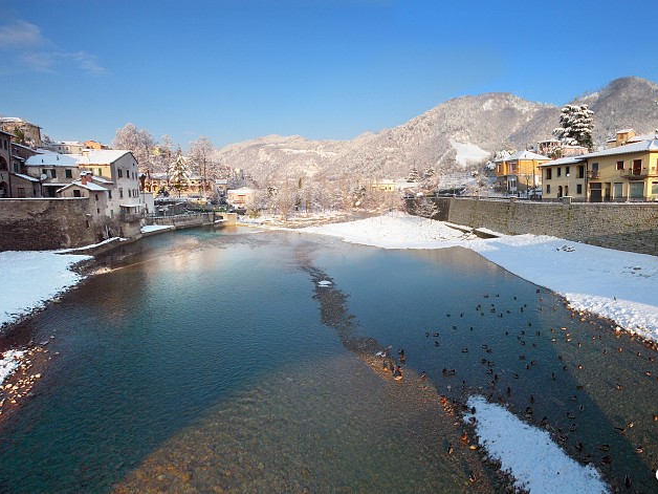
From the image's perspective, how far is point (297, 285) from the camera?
84.0ft

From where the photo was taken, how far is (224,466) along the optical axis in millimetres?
9678

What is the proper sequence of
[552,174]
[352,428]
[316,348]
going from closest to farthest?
[352,428]
[316,348]
[552,174]

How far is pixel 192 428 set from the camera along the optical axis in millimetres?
11199

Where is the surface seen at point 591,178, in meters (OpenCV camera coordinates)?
(23.19, -6.01, 33.76)

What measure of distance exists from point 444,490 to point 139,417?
8262 millimetres

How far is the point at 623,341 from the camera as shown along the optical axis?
14.0 meters

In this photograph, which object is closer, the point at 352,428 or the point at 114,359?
the point at 352,428

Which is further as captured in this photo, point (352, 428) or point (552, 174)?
point (552, 174)

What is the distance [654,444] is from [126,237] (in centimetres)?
4720

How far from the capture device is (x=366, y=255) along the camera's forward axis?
3538 cm

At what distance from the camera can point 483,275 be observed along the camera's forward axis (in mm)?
25876

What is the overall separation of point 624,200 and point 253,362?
94.4 feet

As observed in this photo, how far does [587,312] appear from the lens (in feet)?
57.0

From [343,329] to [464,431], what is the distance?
323 inches

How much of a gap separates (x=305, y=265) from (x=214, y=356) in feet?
54.2

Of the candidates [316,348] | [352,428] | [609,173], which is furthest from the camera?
[609,173]

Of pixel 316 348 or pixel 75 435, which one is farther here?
pixel 316 348

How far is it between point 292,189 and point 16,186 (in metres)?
44.6

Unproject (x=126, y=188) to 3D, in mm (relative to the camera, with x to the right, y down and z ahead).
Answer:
(-22755, -6720, 51347)

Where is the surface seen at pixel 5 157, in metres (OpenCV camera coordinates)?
(-28.67, -8.03, 41.93)

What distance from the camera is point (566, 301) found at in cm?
1917

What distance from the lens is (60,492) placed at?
9576 millimetres
